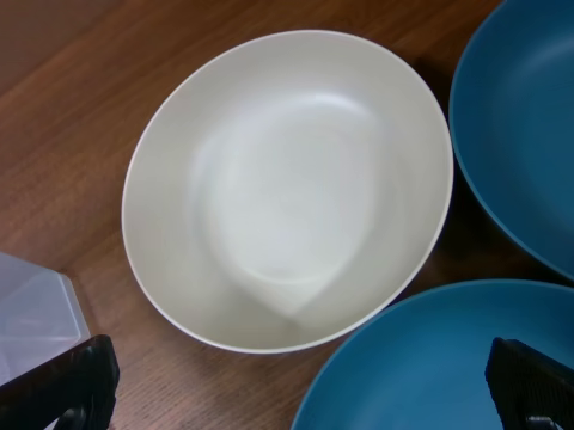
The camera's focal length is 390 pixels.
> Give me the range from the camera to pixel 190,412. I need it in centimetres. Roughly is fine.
It's about 25 cm away.
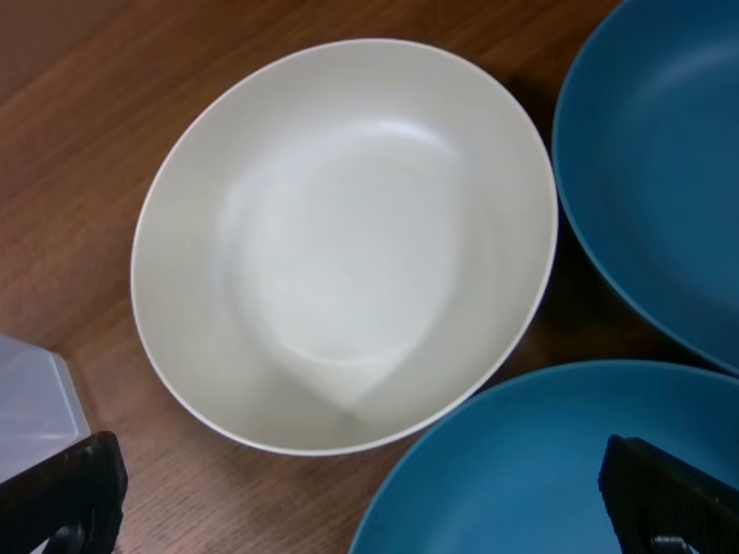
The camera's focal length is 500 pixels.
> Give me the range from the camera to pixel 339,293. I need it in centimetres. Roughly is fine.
It's about 27 cm away.
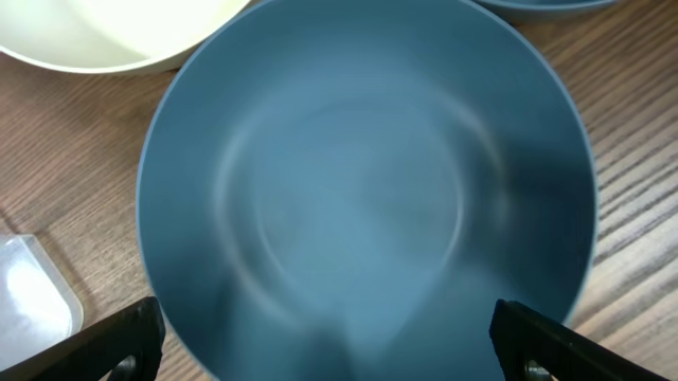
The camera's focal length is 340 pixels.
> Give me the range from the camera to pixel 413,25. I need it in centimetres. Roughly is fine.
It's about 16 cm away.
